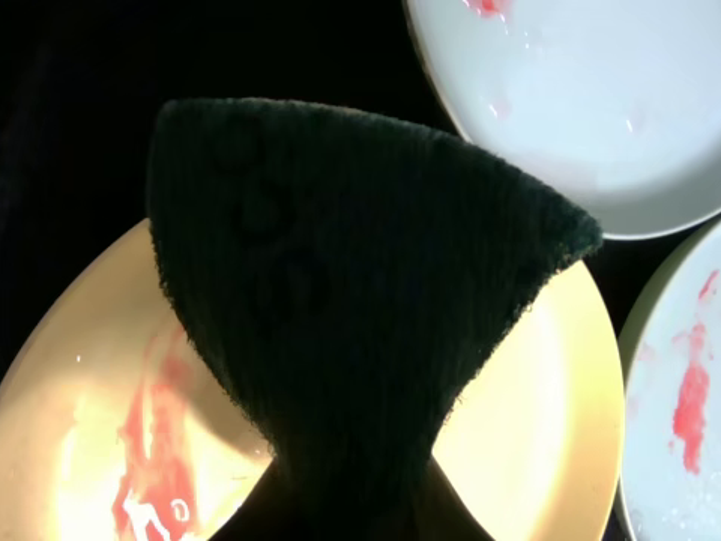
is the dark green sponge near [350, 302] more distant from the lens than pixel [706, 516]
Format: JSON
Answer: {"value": false}
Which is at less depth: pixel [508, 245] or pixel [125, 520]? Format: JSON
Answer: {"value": "pixel [508, 245]"}
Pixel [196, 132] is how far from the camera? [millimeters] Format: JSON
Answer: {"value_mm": 61}
